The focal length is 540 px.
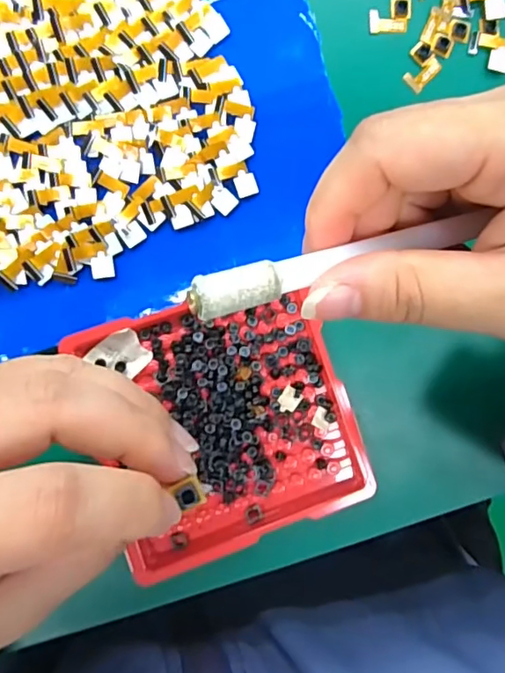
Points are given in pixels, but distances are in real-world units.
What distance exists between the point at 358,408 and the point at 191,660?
0.12 meters

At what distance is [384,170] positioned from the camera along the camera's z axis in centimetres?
12.1

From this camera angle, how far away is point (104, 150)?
0.686 ft

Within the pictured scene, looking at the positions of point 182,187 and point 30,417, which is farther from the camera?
point 182,187

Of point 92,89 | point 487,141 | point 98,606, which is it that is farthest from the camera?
point 98,606

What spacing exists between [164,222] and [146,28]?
0.08m

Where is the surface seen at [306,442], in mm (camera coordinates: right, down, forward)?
(23, 42, 228)

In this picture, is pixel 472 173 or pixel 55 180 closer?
pixel 472 173

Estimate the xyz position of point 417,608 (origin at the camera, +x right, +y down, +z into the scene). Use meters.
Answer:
(0.080, 0.130, 0.276)

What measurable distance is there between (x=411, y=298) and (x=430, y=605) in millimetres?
210

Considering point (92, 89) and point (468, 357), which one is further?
point (468, 357)

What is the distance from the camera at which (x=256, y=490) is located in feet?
0.75

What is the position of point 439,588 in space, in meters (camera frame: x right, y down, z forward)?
(0.096, 0.127, 0.290)

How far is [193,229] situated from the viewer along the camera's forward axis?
0.710 ft

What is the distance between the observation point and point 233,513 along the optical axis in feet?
0.75

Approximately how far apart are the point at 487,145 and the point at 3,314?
0.18m

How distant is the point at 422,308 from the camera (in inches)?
5.03

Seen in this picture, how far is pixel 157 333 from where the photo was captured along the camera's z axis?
219 mm

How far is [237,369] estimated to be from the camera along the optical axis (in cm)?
22.0

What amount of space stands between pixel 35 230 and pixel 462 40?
0.19m

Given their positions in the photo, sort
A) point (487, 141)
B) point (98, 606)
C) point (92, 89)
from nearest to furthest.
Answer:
point (487, 141)
point (92, 89)
point (98, 606)

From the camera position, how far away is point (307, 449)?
0.748 ft
